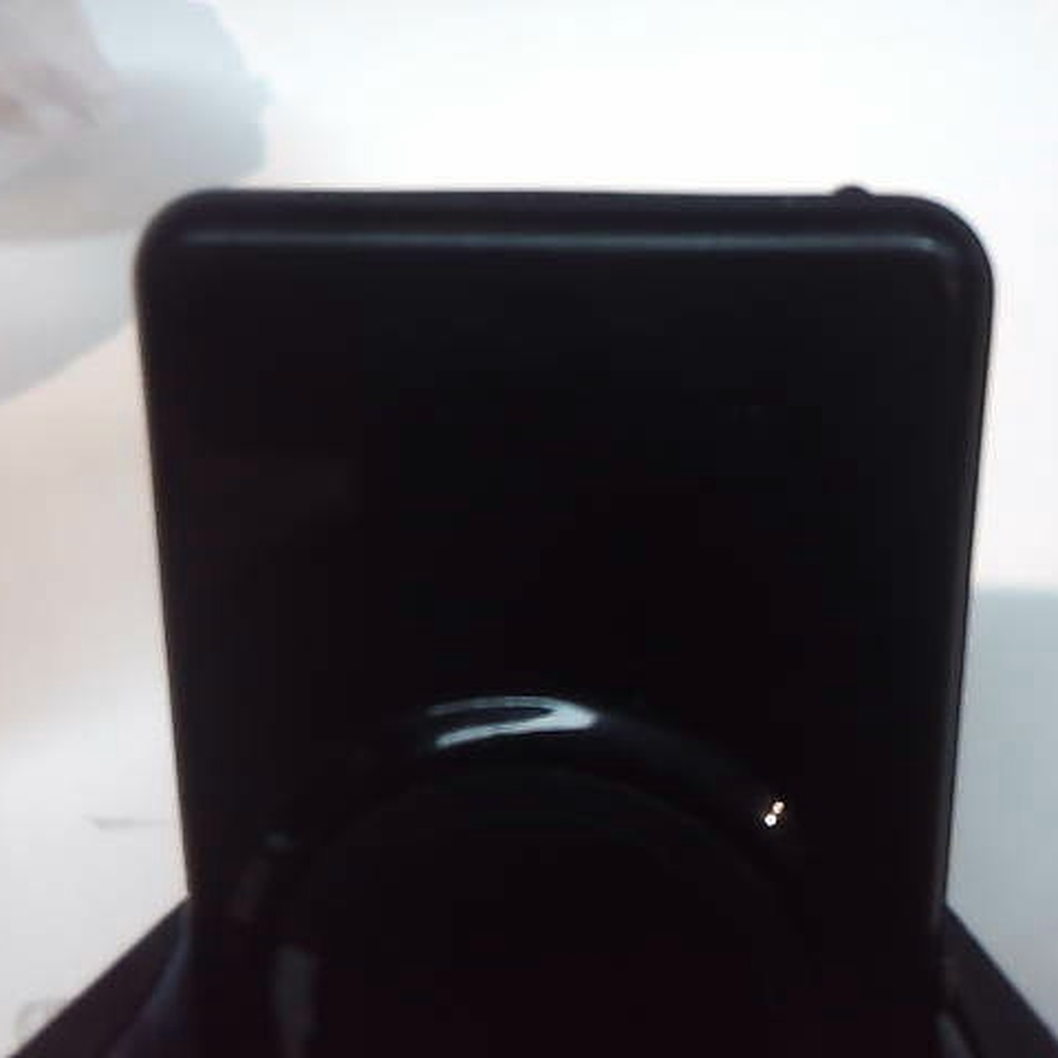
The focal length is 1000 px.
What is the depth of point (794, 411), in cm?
8.3
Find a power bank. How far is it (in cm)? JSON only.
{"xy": [558, 574], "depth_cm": 8.6}
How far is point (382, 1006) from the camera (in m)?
0.086
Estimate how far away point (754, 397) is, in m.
0.083
